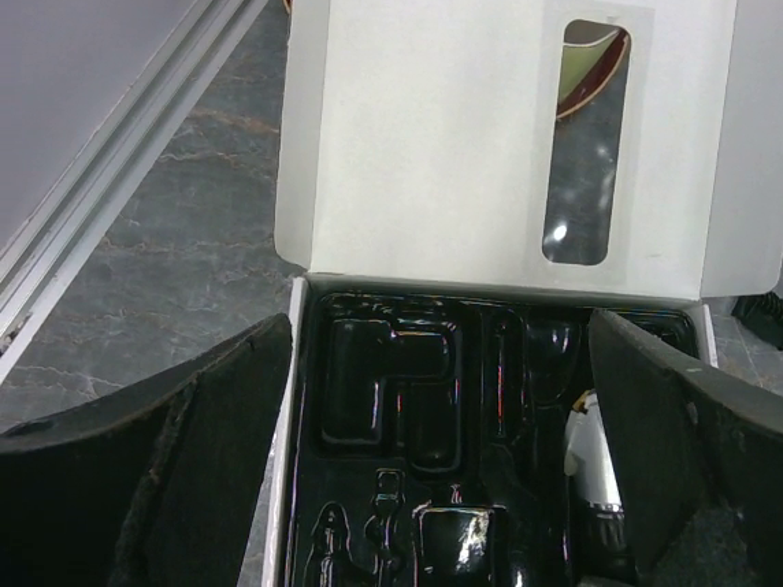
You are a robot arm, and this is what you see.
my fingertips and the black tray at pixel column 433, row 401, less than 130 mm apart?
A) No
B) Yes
A
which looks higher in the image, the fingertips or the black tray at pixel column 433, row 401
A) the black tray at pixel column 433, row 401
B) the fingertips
B
